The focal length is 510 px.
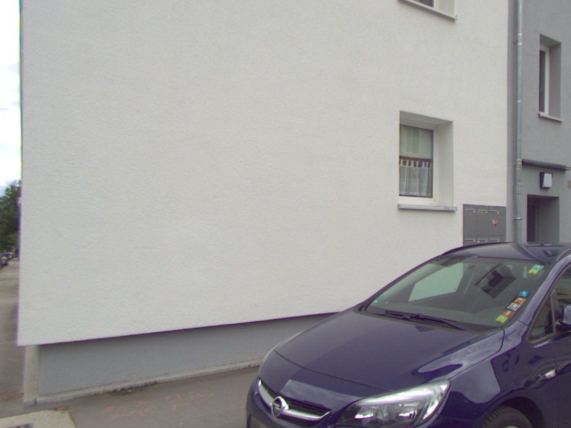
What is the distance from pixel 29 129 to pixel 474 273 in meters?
4.15

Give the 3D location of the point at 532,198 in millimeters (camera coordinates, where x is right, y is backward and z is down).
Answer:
(4600, -8931, -297)

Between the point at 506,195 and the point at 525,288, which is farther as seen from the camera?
the point at 506,195

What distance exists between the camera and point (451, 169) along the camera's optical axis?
24.3 feet

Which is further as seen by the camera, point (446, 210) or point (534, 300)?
point (446, 210)

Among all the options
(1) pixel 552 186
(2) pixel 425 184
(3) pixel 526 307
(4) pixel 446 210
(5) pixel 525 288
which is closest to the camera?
(5) pixel 525 288

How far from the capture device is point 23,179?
4629mm

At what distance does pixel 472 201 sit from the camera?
24.7 ft

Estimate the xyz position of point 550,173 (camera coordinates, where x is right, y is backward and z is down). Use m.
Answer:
(4.68, -8.44, -0.70)

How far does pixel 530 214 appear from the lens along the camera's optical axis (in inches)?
370

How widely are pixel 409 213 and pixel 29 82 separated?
14.9 ft

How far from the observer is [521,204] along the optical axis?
311 inches

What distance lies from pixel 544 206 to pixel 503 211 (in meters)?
1.79

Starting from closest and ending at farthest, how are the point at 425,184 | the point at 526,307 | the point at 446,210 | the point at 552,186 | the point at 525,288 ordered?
1. the point at 525,288
2. the point at 526,307
3. the point at 446,210
4. the point at 425,184
5. the point at 552,186

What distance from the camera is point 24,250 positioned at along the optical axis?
4695 millimetres

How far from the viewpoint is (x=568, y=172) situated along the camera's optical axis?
29.0ft

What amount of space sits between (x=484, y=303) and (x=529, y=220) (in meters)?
4.60

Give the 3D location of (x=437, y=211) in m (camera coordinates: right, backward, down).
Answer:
(2.23, -7.15, -0.03)

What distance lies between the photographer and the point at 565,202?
8.75 metres

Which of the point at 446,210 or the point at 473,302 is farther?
the point at 446,210

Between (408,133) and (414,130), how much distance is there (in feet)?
0.38

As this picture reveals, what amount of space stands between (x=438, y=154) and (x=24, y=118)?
212 inches

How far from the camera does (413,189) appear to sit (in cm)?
746
